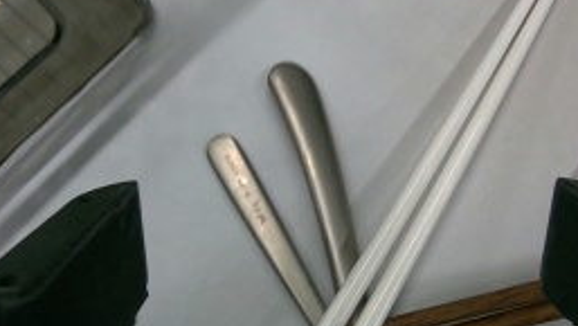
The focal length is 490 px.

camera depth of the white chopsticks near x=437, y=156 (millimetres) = 185
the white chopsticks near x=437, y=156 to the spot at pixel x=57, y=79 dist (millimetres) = 144
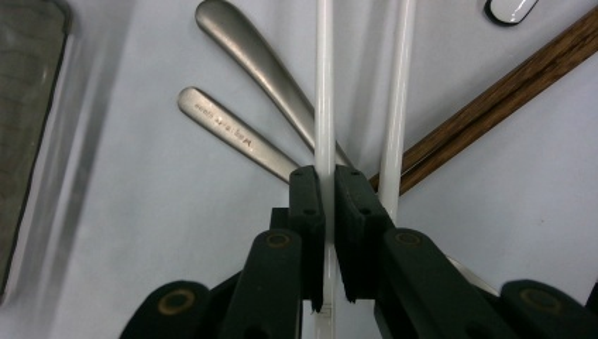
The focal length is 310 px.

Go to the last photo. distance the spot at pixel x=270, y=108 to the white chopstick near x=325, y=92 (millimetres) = 33
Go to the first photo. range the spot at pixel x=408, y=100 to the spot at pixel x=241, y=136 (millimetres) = 67
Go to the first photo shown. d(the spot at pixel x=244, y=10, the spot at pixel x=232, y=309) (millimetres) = 119
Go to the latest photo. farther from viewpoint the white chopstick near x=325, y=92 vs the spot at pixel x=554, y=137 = spot at pixel x=554, y=137
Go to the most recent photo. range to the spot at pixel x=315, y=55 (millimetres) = 135
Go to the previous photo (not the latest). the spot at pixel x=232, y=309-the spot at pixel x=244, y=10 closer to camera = spot at pixel x=232, y=309
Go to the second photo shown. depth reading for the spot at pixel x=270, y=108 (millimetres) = 137
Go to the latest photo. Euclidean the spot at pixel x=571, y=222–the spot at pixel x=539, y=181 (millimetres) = 25
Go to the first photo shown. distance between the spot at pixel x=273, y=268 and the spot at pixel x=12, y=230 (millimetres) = 99
